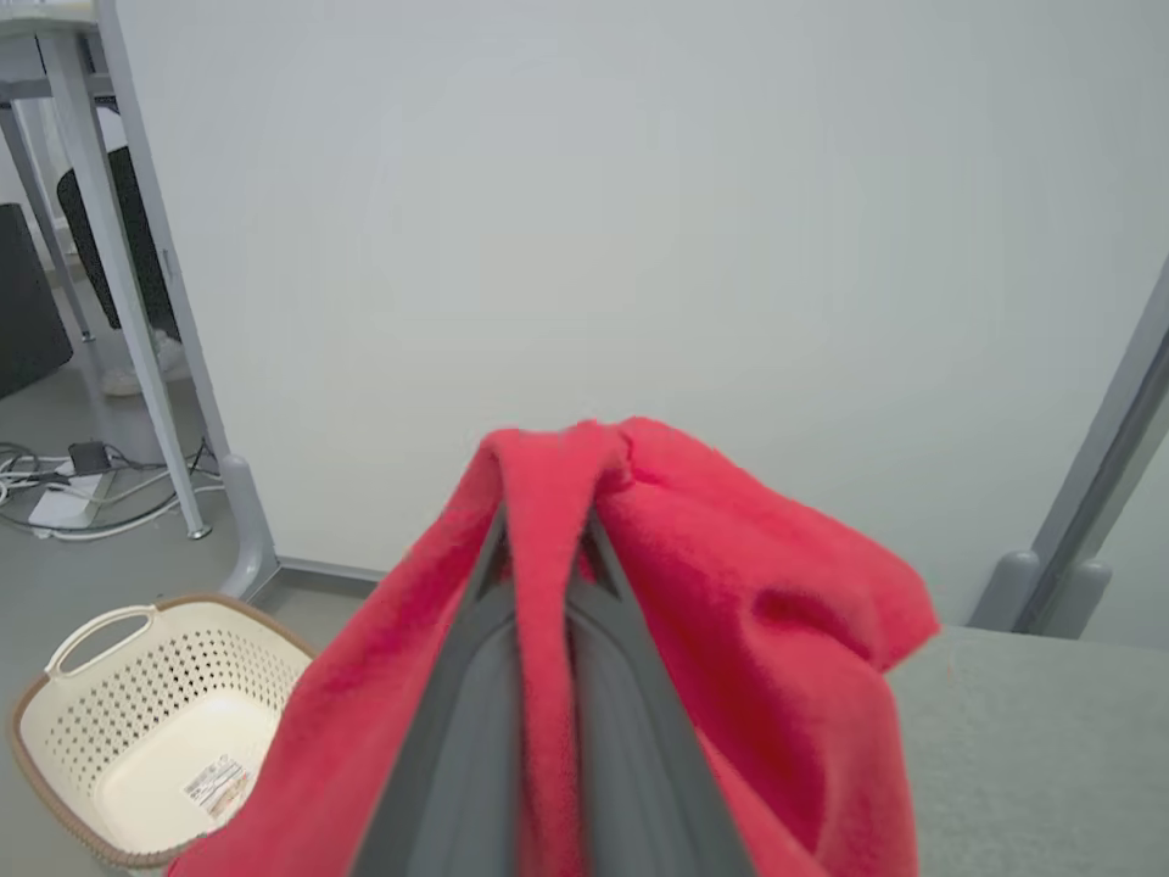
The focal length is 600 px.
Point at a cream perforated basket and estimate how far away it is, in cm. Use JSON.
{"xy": [194, 677], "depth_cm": 73.1}
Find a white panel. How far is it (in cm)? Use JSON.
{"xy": [632, 244], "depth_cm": 57.5}
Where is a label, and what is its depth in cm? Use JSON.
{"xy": [214, 787], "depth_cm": 66.0}
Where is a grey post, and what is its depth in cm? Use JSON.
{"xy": [1156, 367], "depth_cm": 53.8}
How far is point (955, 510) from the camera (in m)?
0.64
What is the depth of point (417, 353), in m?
0.68
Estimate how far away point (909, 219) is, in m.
0.52
